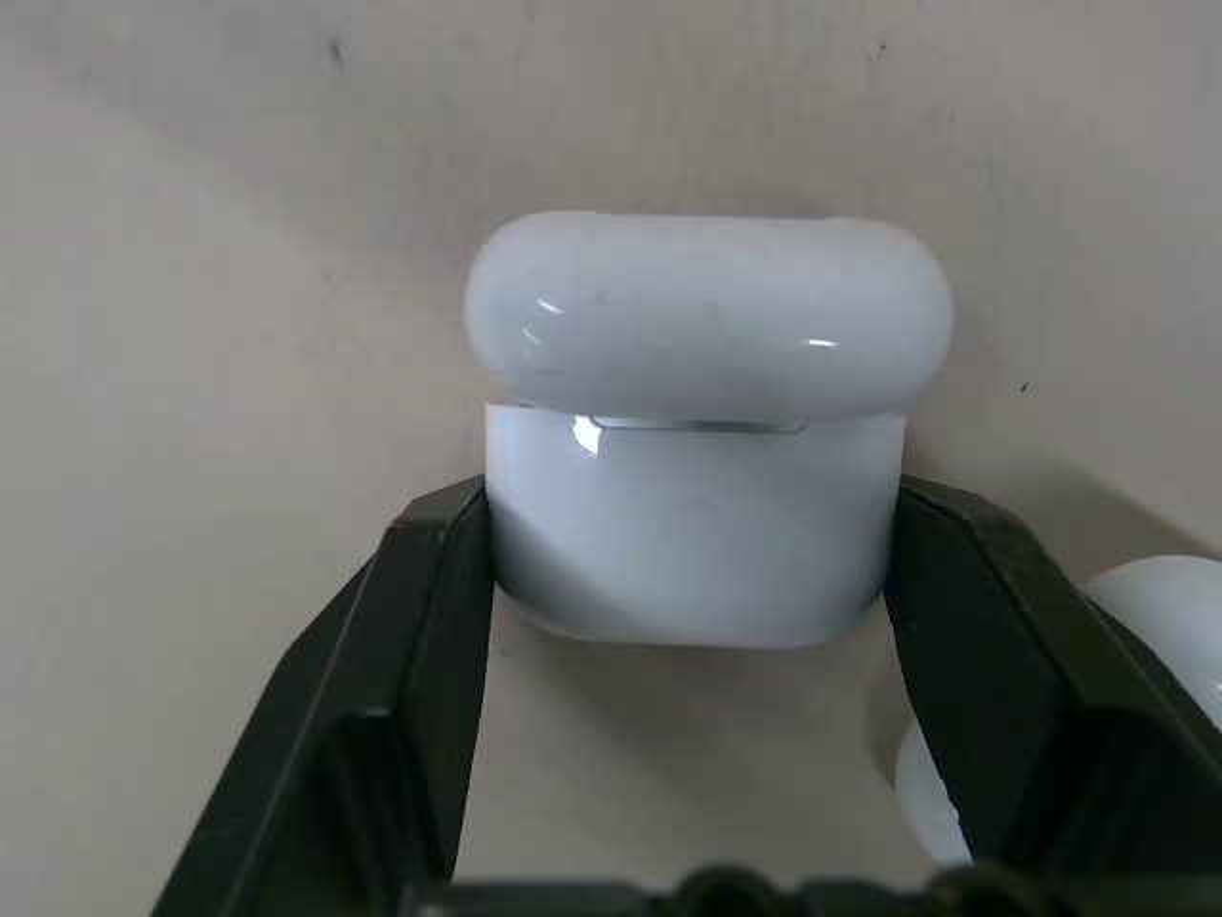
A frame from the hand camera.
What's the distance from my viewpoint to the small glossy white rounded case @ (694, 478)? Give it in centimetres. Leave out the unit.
8.1
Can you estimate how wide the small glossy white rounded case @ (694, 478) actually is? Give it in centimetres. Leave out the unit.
4.8
